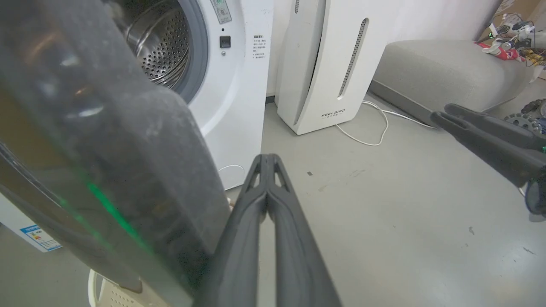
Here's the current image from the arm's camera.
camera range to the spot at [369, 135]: 1048 mm
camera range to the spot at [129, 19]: 592 mm
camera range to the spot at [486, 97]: 997 mm
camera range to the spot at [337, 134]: 1038 mm
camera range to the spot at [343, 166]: 869 mm
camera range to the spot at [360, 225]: 665 mm
